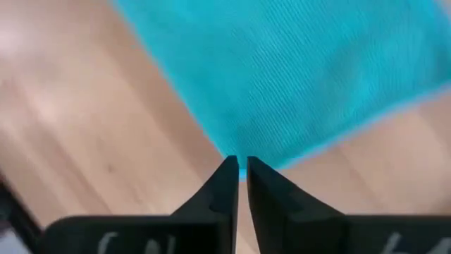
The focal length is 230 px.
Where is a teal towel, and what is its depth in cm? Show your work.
Pixel: (285, 69)
Opposite edges: (170, 83), (444, 83)
Span in the image = 444 - 170 = 274 px
Physical span: about 15.8 cm
Depth = focal length * physical span / span in the image = 230 * 15.8 / 274 = 13.3 cm
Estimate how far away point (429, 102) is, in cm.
13.0
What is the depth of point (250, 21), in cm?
13.6
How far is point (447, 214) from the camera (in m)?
0.139
